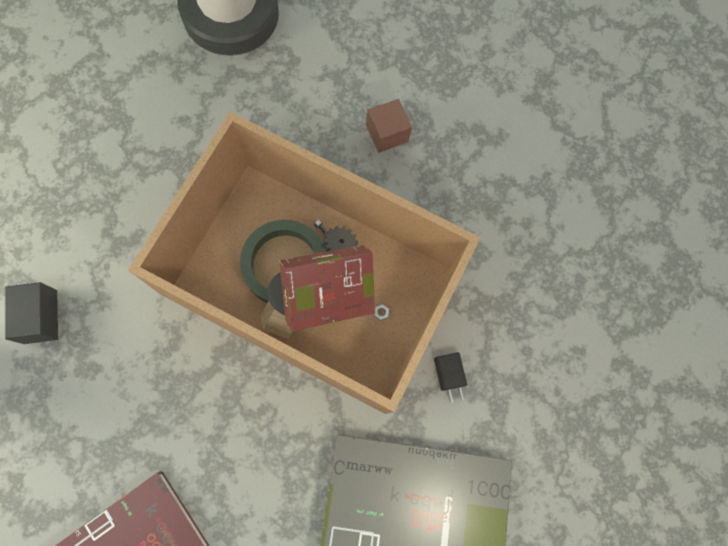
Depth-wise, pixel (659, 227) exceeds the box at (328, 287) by 16.9 cm.
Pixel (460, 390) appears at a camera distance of 70.8 cm.
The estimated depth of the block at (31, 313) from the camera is 67.8 cm.
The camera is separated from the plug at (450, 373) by 70.6 cm.
